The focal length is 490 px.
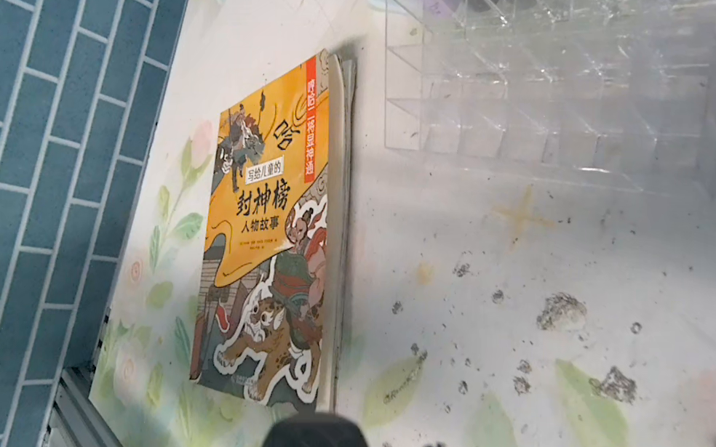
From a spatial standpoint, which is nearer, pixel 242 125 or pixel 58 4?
pixel 242 125

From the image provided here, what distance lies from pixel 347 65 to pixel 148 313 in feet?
1.046

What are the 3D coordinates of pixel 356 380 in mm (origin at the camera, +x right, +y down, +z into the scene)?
(-2, 90, 312)

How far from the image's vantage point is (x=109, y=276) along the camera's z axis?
629 millimetres

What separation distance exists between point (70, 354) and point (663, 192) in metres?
0.663

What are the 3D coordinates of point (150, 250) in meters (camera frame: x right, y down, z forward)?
(-0.222, 0.026, 0.513)

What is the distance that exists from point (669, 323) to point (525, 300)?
60 millimetres

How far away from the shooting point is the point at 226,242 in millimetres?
409

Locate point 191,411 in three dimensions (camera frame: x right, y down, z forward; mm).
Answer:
(-144, 149, 420)

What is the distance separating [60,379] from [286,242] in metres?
0.447

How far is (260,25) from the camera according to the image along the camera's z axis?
17.66 inches

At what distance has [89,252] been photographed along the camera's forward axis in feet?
1.989

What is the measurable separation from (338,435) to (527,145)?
0.214 metres

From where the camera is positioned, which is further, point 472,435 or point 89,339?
point 89,339

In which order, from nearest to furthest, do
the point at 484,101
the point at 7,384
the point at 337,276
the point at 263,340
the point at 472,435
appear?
the point at 472,435, the point at 484,101, the point at 337,276, the point at 263,340, the point at 7,384

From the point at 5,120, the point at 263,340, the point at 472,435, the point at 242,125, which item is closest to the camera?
the point at 472,435

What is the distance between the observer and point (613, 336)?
0.741 feet

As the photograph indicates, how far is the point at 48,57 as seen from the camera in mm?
532

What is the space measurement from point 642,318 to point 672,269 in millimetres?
23

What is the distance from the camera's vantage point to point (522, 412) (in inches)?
9.65

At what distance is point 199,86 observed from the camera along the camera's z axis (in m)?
0.505

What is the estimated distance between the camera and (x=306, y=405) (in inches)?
12.29

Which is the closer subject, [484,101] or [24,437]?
[484,101]
